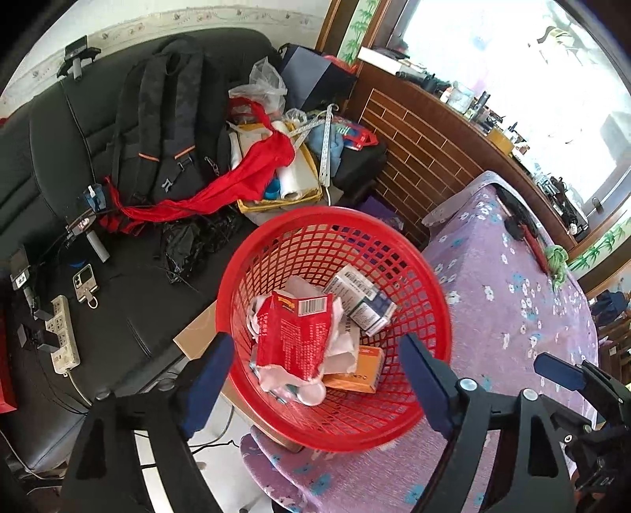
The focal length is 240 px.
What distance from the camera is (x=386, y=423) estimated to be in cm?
16.1

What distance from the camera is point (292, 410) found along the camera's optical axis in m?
0.188

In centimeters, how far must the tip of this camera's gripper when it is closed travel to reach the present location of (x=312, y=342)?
8.6

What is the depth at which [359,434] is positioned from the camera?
14.8 centimetres

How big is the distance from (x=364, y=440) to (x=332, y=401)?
0.342 ft

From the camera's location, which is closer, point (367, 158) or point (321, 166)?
point (321, 166)

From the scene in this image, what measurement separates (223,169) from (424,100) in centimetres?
76.7

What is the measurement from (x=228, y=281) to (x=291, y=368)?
0.300 feet

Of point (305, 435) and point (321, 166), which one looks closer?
point (305, 435)

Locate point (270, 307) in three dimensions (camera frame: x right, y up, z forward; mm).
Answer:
(-40, -32, 214)

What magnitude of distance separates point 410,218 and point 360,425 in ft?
3.385

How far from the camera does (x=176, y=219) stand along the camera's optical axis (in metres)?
0.553

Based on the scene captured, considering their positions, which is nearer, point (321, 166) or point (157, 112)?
point (157, 112)

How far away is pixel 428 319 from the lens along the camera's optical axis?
8.89 inches

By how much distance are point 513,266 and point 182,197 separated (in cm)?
77.7

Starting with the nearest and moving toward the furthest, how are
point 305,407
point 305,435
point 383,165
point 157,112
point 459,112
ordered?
point 305,435, point 305,407, point 157,112, point 459,112, point 383,165

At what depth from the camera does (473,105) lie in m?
0.643

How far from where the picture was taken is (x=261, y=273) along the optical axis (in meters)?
0.224

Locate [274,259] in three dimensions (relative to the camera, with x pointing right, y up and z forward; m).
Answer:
(-0.038, 0.012, 0.229)

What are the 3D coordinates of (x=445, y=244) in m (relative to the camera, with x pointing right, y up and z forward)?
(0.264, 0.054, 0.438)

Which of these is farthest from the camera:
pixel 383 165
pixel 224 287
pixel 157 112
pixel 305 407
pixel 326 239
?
pixel 383 165

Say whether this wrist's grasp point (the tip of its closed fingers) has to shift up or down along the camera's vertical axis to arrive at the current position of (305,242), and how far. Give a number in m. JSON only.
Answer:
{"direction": "up", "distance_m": 0.064}

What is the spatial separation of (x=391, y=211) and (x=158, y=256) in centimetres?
96.7

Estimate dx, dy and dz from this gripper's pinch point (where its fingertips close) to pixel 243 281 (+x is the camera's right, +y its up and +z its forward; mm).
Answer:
(-56, 27, 53)

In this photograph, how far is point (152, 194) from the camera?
1.675 ft

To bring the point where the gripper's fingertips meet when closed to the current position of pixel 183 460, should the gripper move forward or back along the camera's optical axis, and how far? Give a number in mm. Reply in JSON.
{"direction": "back", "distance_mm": 88}

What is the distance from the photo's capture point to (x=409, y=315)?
0.248 metres
